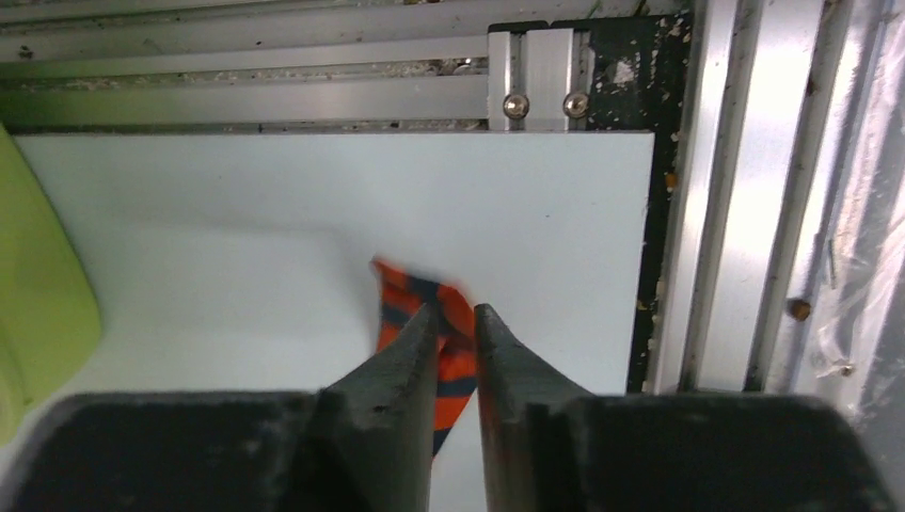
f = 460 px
**Horizontally speaking, is the striped fabric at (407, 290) right of the tool tip?**
Nope

**how far till the fingertips are even with the striped fabric
In centimeters, please.**
Roughly 6.8 cm.

